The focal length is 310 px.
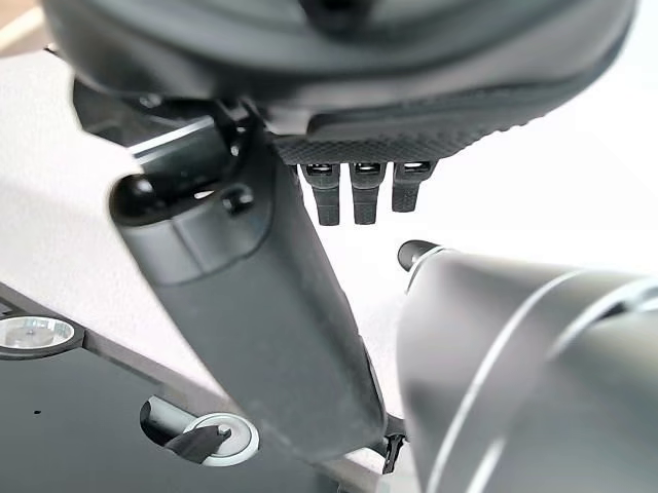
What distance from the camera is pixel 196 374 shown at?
0.617 m

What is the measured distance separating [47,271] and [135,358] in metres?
0.298

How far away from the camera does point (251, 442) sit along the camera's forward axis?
564 millimetres

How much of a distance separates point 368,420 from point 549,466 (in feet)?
0.169

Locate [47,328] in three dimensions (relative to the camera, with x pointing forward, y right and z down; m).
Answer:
(0.698, -0.626, 0.167)

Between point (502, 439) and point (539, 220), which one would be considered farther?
point (539, 220)

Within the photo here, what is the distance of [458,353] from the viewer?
0.084 meters

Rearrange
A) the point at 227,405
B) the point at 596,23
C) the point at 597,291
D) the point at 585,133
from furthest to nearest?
the point at 227,405 > the point at 585,133 > the point at 597,291 > the point at 596,23

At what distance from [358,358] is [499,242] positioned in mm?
481

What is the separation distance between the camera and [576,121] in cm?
46.1

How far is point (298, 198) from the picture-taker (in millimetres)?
71

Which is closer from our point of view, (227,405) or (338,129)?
(338,129)

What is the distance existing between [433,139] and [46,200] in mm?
907

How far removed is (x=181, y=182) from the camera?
62 millimetres

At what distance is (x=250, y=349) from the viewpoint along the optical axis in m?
0.071

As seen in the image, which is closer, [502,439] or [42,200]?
[502,439]

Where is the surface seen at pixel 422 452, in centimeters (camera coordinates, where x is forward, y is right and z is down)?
(7.8, 2.4, 5.0)

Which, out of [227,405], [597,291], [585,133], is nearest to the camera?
[597,291]

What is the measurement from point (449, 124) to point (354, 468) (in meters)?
0.655

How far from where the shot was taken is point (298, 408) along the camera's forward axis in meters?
0.084

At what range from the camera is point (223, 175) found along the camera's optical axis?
2.46 inches

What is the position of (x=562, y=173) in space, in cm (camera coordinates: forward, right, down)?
(46.9, 35.3, -12.2)

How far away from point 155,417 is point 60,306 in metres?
0.371
